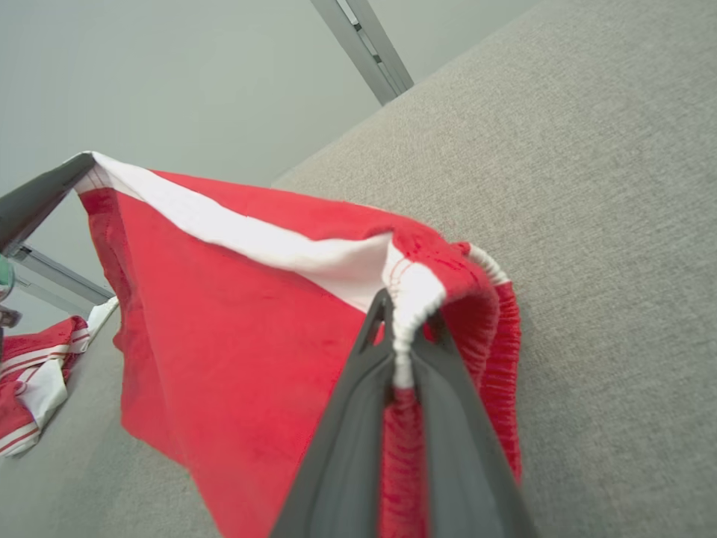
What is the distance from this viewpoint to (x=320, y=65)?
27.26 inches

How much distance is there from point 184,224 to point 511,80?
23.2 cm

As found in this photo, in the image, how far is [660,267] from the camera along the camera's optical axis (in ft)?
0.402

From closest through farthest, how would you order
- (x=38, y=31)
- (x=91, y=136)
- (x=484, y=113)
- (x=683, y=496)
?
(x=683, y=496) < (x=484, y=113) < (x=38, y=31) < (x=91, y=136)

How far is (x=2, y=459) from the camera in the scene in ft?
1.533

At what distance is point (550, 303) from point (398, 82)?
2.243 ft

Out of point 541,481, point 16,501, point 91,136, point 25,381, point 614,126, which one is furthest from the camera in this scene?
point 91,136

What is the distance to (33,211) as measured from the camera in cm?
25.0

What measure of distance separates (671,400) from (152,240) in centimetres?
26.0

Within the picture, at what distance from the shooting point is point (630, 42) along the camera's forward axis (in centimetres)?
19.6

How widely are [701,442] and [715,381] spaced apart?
1.9cm

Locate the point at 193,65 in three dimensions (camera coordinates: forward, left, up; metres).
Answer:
(0.697, 0.305, 0.377)

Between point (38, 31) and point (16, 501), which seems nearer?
point (16, 501)

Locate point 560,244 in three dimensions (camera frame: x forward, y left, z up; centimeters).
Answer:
(15.1, -8.7, 1.0)

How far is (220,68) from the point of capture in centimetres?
70.1

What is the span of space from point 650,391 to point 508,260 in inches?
2.91

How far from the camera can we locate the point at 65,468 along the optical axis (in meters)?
0.327

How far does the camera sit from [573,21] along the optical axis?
24.9cm

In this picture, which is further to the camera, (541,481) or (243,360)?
(243,360)

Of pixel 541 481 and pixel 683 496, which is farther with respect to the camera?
pixel 541 481

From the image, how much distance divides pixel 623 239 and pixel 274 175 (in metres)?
0.805

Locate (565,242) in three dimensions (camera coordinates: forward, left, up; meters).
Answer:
(0.150, -0.089, 0.011)

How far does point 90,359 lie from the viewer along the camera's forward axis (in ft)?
1.489
